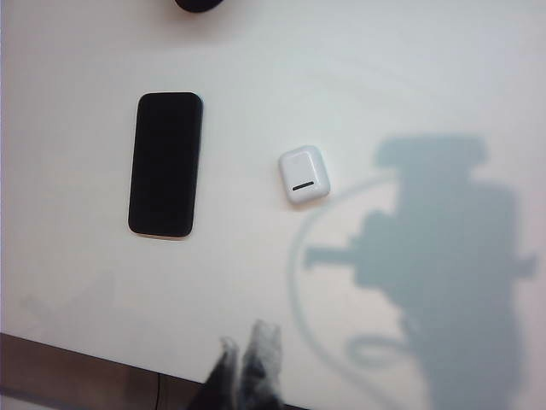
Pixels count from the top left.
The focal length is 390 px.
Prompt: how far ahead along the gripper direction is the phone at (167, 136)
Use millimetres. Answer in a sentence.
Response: The forward distance from the fingertips along the gripper's pointing direction to the phone at (167, 136) is 355 mm.

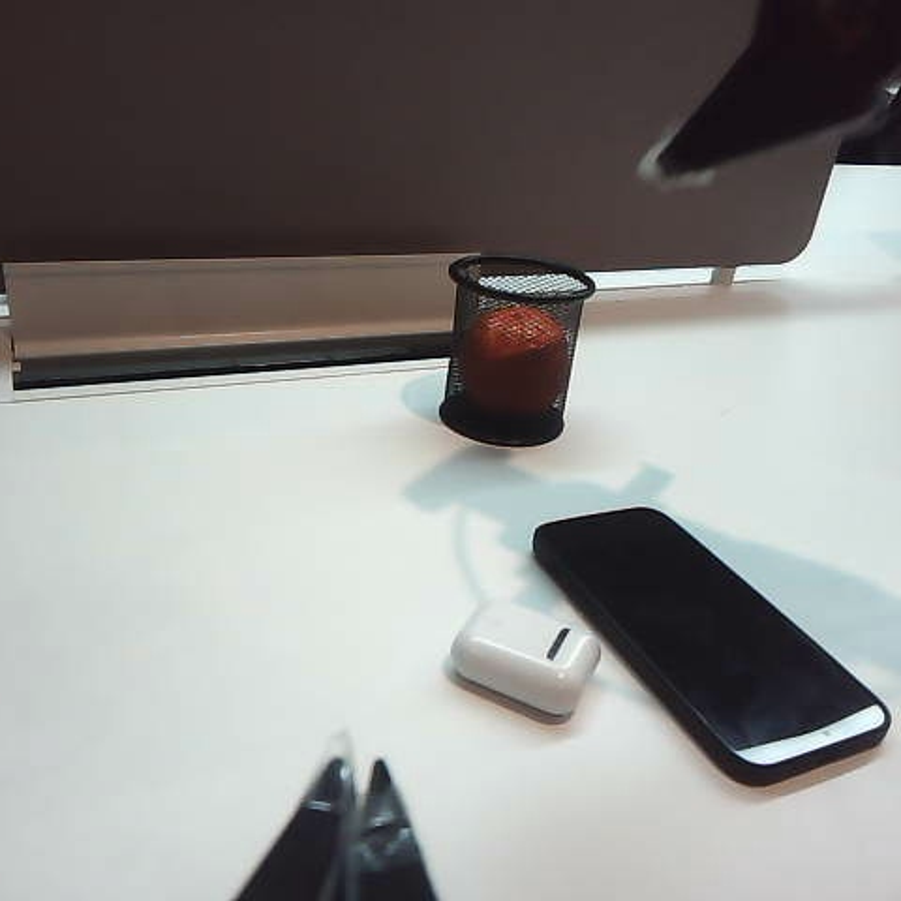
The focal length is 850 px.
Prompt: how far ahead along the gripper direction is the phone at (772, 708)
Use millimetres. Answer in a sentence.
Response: The forward distance from the fingertips along the gripper's pointing direction to the phone at (772, 708) is 176 mm.

